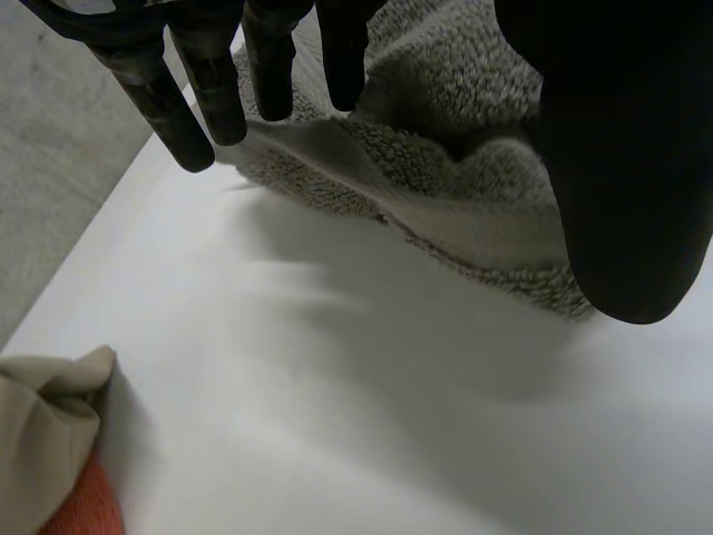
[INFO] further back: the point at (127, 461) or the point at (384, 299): The point at (127, 461)
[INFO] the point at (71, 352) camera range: 37.2 centimeters
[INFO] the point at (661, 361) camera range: 12.0 centimeters
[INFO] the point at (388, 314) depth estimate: 18.8 centimeters
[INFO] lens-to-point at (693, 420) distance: 11.0 centimeters
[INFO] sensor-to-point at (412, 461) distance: 15.0 centimeters
